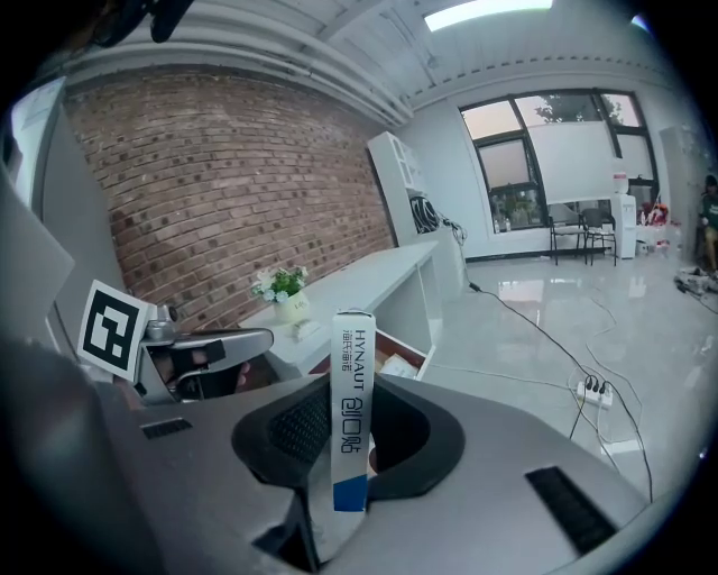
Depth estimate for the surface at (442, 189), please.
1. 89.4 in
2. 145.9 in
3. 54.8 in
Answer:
1.
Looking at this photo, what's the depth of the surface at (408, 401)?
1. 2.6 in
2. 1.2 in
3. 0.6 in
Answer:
1.
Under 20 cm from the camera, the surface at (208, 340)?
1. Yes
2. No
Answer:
1.
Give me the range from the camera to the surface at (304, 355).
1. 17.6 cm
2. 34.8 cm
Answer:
2.
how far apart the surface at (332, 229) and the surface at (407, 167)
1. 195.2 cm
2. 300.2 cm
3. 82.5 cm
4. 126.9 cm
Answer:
4.
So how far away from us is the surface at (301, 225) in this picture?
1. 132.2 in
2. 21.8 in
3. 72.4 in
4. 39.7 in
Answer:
4.
